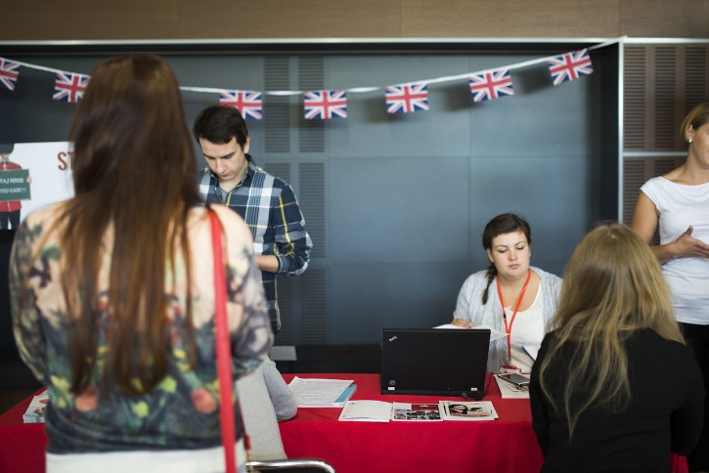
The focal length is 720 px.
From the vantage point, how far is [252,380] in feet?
5.58

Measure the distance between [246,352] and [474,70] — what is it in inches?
129

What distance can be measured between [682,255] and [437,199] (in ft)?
5.70

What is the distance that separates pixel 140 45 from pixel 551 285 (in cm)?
252

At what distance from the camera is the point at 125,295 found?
1024mm

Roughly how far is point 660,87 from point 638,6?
46cm

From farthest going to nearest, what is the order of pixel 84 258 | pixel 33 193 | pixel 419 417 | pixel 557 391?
pixel 33 193
pixel 419 417
pixel 557 391
pixel 84 258

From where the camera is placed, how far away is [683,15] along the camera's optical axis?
384cm

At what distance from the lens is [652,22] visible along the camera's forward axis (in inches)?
151

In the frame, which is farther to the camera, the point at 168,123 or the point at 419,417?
the point at 419,417

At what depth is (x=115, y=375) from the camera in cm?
104

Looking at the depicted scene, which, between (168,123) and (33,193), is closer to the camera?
(168,123)

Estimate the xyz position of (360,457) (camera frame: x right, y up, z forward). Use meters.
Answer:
(0.02, -0.62, 2.03)

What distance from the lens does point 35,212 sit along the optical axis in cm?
109

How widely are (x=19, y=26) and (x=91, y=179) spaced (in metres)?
3.28

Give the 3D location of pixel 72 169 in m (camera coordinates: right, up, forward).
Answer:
(-0.42, 0.10, 1.10)

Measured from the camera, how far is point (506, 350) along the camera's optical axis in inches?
104

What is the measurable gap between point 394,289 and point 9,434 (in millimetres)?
2519

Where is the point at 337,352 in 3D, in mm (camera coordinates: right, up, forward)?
(-91, -640, 4015)

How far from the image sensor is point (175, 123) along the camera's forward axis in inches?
42.9

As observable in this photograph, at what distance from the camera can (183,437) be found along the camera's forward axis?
1089 mm

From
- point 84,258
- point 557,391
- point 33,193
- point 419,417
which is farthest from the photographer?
point 33,193

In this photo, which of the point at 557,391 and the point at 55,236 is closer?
the point at 55,236
